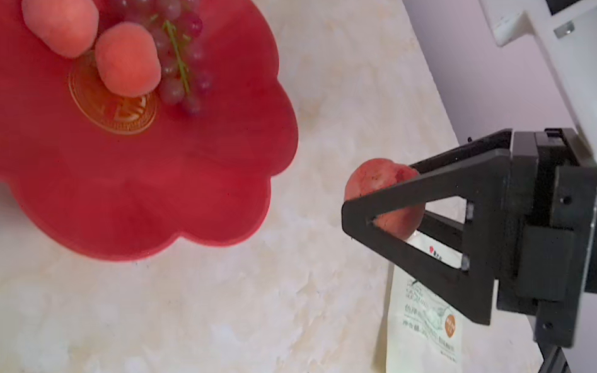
Guess how far the point at (343, 7) is from the lens. Report lengths in centimetres. No need to be exact.

58 centimetres

Tell me the distance between the camera and the point at (24, 56). Report lengths in centimetres. No need to be exact.

28 centimetres

Give me the depth of the point at (420, 332). Report lengths in centimetres. No need to be exact.

43 centimetres

